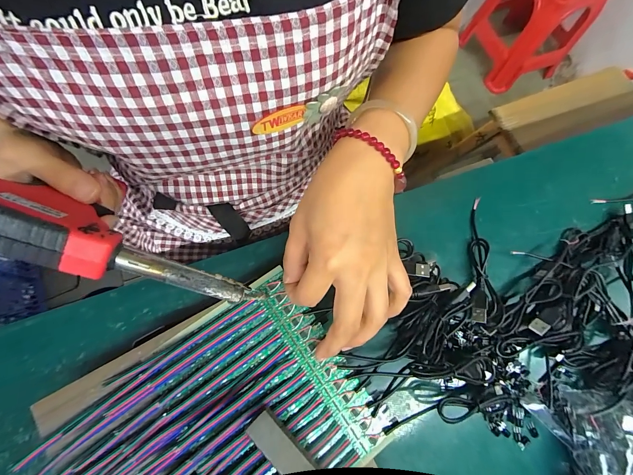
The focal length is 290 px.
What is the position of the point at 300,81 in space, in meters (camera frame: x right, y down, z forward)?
(-0.010, -0.100, 0.184)

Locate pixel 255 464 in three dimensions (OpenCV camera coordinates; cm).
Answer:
(-4.5, 16.8, 21.2)

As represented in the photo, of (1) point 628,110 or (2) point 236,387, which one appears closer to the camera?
(2) point 236,387

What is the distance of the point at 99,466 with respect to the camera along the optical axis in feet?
0.662

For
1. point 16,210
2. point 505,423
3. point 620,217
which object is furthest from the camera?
point 620,217

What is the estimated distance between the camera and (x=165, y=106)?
17.4cm

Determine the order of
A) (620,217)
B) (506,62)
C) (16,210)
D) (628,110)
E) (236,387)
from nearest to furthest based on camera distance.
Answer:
(16,210), (236,387), (620,217), (628,110), (506,62)

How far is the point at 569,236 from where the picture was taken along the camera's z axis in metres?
0.306

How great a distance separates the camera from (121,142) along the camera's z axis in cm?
19.1

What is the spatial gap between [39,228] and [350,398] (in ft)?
0.776

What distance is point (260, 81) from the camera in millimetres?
178

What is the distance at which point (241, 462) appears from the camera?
21.0cm

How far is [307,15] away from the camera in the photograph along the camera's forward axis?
156 mm

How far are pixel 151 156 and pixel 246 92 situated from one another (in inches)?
3.37

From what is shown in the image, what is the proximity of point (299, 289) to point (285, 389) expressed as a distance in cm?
8.8

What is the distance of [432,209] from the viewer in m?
0.304

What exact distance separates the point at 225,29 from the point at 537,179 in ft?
1.131

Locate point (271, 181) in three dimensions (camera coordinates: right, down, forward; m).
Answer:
(-0.047, -0.058, 0.299)

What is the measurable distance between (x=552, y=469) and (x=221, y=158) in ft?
1.324

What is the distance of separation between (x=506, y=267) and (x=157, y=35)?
13.75 inches

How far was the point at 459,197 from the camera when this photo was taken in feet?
1.021

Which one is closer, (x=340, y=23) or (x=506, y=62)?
(x=340, y=23)
